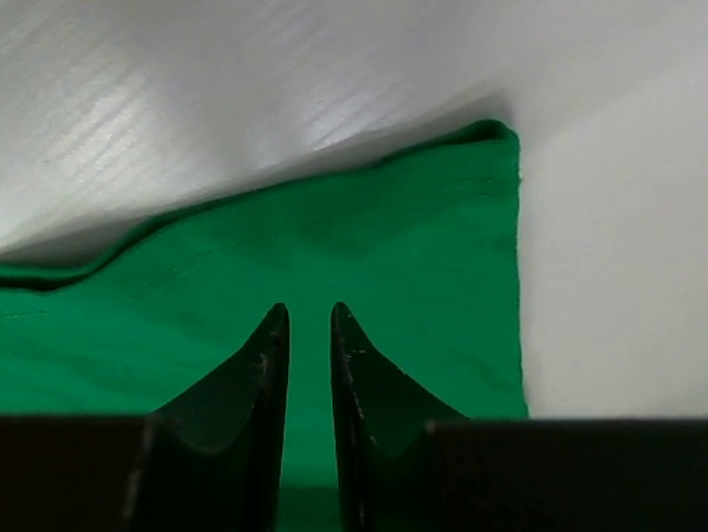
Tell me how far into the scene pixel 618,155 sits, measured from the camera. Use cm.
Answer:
Estimated at 16.0 centimetres.
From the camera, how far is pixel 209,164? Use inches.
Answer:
Close to 5.1 inches.
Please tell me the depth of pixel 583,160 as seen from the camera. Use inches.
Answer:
Roughly 6.2 inches.
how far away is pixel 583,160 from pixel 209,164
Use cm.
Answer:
Estimated: 9.9 centimetres.
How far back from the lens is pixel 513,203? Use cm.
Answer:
The depth is 16.4 centimetres.
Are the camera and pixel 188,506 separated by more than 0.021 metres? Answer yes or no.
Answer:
yes
